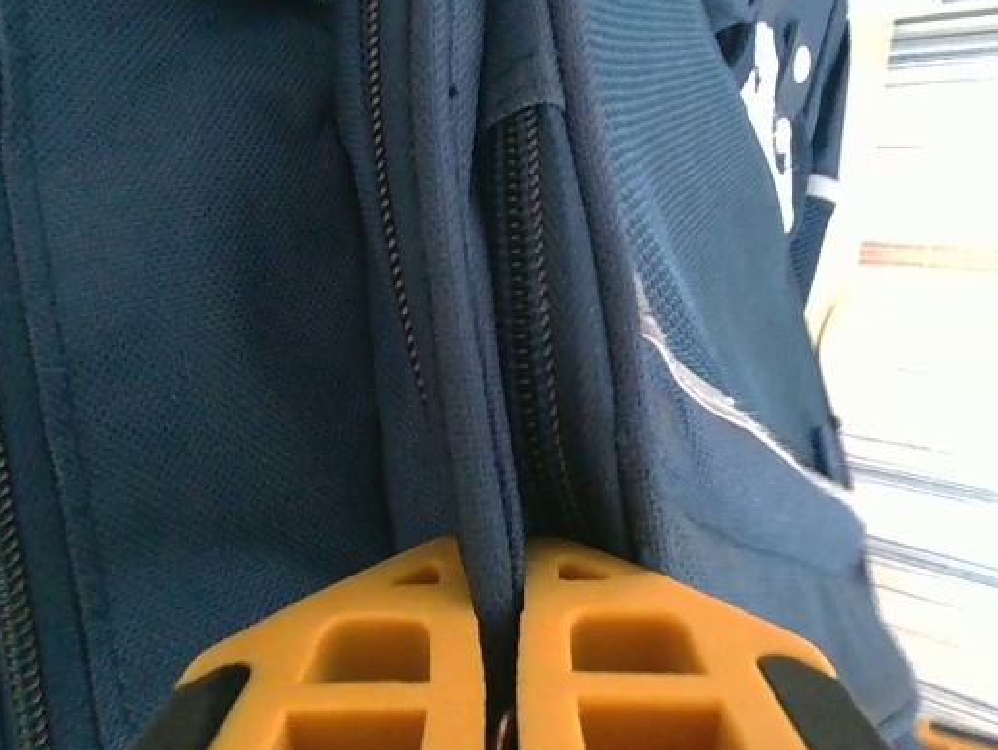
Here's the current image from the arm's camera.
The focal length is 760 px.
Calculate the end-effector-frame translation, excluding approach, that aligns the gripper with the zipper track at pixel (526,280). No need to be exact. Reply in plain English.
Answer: Just 0 cm right and 4 cm up.
